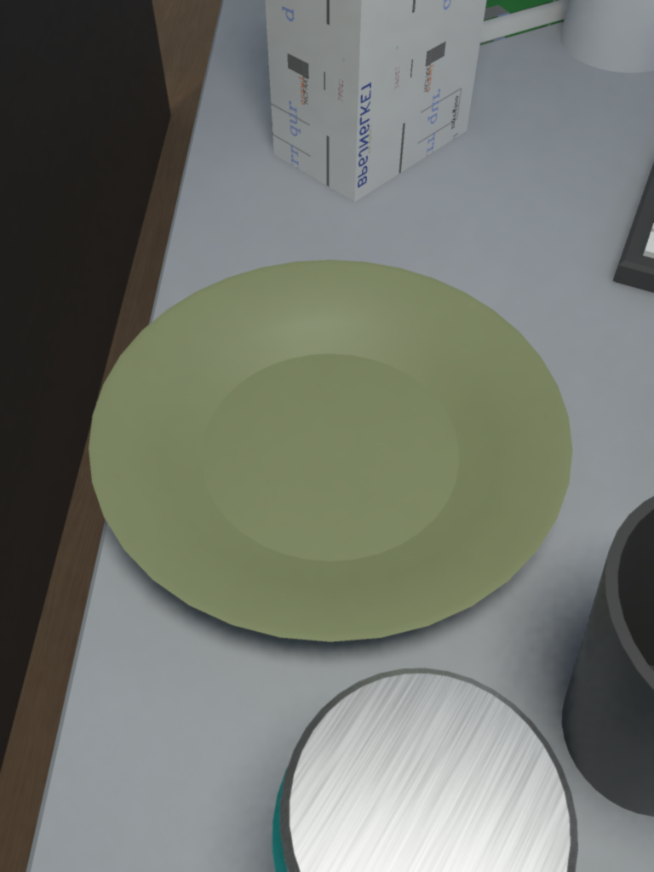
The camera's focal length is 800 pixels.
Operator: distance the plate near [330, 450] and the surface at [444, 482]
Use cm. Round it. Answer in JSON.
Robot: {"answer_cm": 5}
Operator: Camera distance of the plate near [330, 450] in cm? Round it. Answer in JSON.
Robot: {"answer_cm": 33}
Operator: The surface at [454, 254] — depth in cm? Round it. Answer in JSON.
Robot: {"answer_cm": 41}
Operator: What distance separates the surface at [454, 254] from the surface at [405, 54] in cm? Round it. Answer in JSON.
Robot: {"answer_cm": 10}
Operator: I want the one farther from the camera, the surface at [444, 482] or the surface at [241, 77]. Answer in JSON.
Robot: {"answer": "surface at [241, 77]"}
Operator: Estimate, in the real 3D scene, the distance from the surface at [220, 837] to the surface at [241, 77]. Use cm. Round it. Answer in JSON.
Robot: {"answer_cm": 45}
